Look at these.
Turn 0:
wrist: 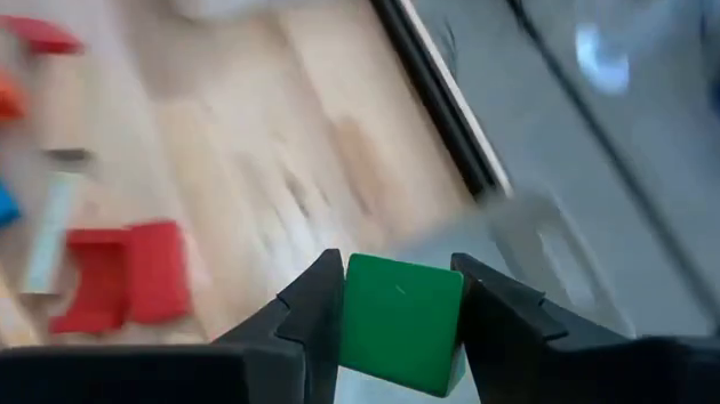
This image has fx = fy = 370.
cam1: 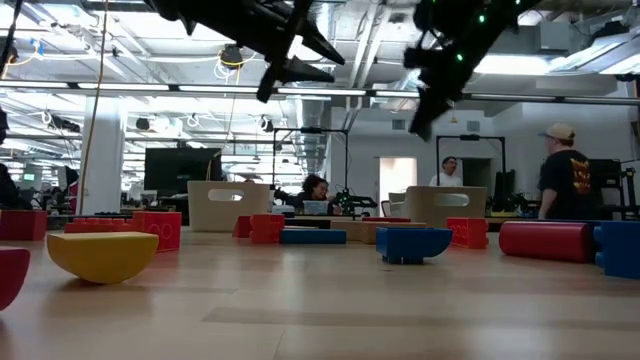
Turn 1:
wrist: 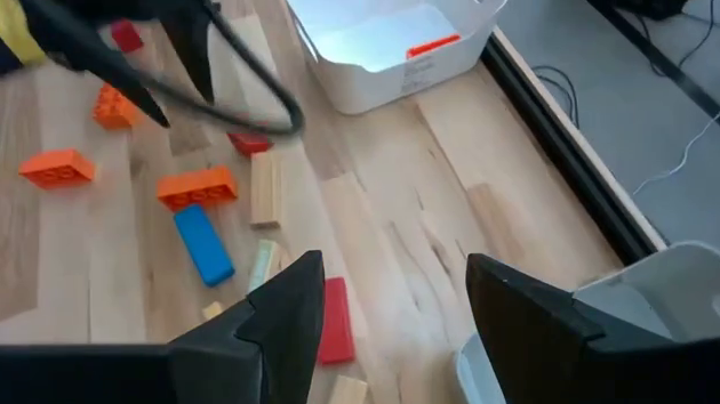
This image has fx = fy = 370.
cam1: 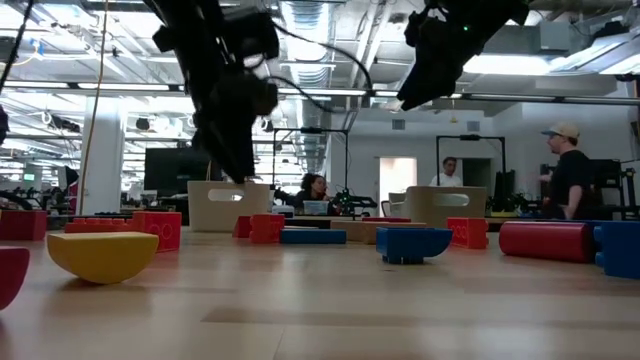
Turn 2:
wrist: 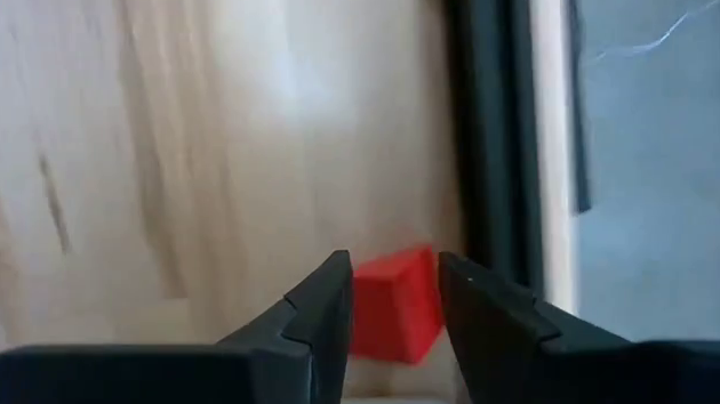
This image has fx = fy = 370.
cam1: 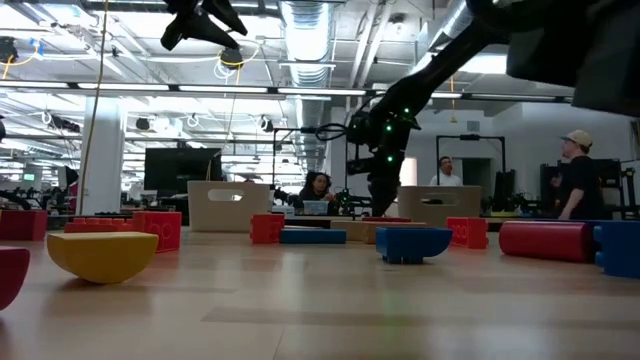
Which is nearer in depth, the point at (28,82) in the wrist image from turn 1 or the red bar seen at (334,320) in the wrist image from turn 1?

The red bar seen at (334,320) in the wrist image from turn 1.

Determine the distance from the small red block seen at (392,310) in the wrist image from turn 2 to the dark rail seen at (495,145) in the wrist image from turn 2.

Approx. 64 mm.

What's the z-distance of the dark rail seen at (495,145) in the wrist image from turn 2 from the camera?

Approx. 123 mm.

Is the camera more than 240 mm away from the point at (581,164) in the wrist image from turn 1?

Yes.

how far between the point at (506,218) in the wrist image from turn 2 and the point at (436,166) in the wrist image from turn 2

Approx. 30 mm.

